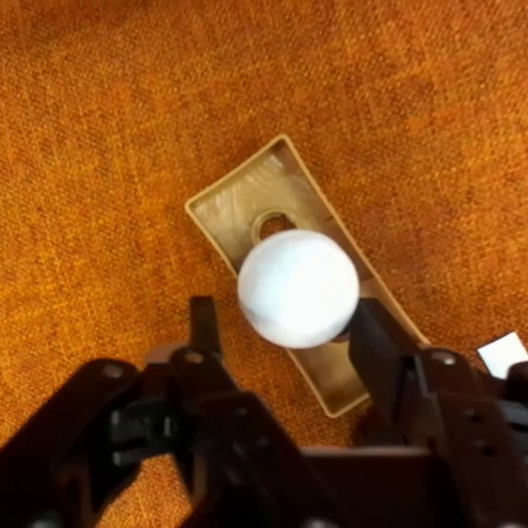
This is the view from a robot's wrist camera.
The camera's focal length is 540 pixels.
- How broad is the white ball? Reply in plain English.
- About 36 millimeters, judging by the image.
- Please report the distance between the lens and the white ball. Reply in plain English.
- 157 millimeters, roughly.
